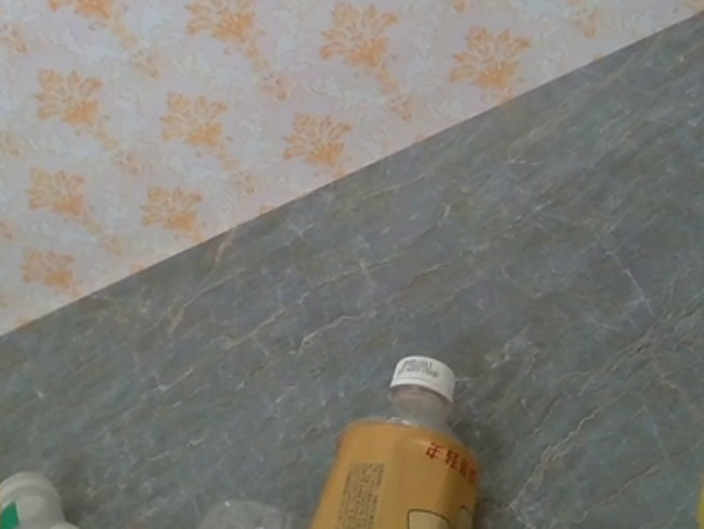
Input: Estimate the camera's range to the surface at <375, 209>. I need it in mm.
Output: 517 mm
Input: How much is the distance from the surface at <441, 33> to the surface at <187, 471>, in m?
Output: 0.332 m
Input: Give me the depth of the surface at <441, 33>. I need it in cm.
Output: 48.7 cm
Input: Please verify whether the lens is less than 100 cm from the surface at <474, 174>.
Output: Yes
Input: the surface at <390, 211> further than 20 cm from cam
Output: Yes
